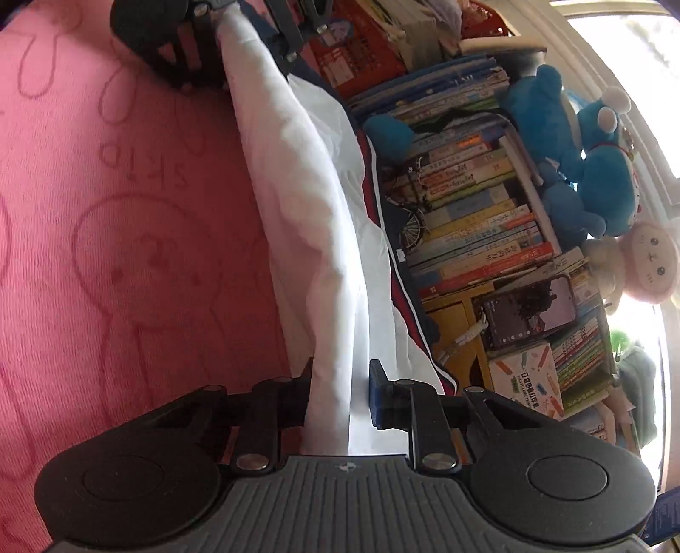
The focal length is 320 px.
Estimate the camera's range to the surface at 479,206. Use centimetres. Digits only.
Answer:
45.0
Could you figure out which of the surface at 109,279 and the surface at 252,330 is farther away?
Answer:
surface at 252,330
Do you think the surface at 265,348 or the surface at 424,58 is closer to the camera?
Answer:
surface at 265,348
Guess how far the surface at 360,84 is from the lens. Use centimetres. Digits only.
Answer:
44.5
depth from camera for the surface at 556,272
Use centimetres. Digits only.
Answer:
41.9
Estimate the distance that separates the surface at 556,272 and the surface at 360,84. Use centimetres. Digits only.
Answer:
43.7
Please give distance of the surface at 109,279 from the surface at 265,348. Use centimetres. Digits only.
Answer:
8.8
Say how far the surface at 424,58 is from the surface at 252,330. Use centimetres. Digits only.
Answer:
52.5
